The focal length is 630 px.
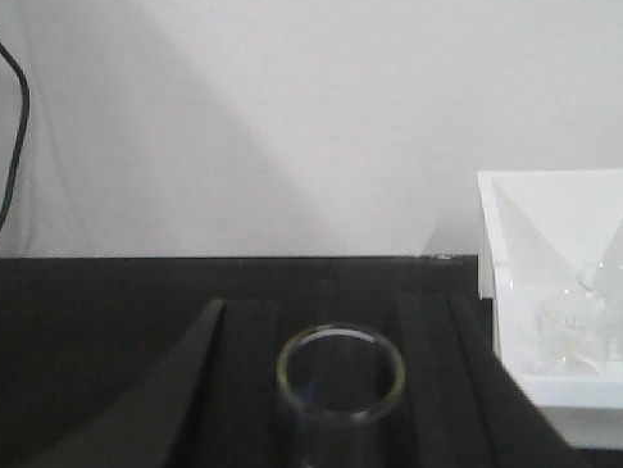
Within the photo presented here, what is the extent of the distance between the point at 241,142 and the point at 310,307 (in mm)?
187

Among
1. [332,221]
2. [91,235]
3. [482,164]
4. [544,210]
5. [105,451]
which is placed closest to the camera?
[105,451]

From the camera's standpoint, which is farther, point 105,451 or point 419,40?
point 419,40

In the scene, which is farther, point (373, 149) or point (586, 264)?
point (373, 149)

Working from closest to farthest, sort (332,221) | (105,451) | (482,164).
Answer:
(105,451), (482,164), (332,221)

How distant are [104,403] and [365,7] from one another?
0.410 metres

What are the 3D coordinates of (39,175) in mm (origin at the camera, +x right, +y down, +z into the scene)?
(-305, -67, 718)

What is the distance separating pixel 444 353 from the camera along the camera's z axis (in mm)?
104

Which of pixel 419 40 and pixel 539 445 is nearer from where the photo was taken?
pixel 539 445

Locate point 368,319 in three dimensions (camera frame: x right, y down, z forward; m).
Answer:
(0.051, 0.078, 0.583)

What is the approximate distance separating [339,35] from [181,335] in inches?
12.42

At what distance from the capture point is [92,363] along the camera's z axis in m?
0.561

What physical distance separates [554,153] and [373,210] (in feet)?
0.617

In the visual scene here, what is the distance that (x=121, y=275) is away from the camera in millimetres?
705

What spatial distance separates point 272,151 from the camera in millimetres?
655

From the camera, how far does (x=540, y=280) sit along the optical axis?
56.8 cm

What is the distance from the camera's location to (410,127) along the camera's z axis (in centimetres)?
61.7

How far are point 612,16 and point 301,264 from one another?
0.384 metres

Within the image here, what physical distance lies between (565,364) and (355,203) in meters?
0.274

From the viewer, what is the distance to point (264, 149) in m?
0.656

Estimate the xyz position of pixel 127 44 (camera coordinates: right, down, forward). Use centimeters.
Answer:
(-18.7, -19.2, 63.4)

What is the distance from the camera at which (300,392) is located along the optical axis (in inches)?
3.74

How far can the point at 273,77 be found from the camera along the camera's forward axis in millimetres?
621
